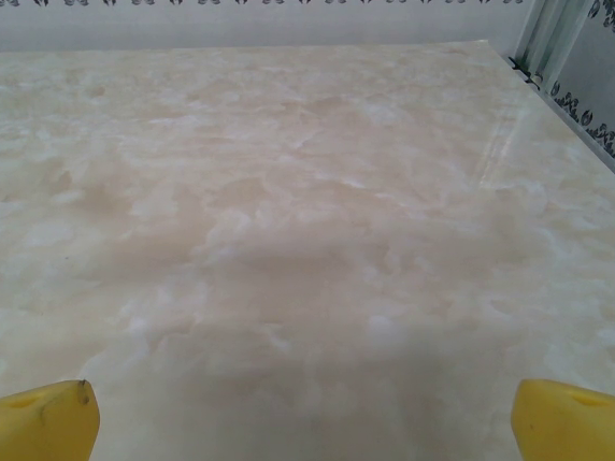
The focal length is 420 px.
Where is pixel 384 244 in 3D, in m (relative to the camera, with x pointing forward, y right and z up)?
(0.236, 0.043, -0.008)

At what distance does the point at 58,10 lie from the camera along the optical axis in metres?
0.39

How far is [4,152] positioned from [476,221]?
1.024 feet

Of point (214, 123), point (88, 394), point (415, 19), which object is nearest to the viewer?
point (88, 394)

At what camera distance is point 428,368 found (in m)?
0.18

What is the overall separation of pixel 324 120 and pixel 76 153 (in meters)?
0.18

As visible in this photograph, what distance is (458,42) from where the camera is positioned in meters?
0.44

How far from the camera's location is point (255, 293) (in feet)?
0.69

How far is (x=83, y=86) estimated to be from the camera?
0.35m

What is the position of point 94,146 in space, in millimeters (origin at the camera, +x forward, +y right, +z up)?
(292, -148, 58)

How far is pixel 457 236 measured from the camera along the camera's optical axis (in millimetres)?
241

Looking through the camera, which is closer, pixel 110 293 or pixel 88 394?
pixel 88 394

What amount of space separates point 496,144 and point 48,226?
11.79 inches

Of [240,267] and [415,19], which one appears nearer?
[240,267]

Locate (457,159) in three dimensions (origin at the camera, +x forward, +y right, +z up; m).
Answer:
(0.294, 0.104, 0.049)

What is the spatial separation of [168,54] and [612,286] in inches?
15.48

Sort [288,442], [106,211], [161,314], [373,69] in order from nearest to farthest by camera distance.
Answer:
[288,442], [161,314], [106,211], [373,69]

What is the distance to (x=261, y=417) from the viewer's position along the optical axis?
16.6 cm

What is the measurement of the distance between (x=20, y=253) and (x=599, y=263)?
313mm

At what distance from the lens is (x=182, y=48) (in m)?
0.41

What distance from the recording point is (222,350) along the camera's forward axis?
0.19 m

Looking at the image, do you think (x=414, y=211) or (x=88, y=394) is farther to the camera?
(x=414, y=211)

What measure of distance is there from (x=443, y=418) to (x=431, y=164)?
0.17 m
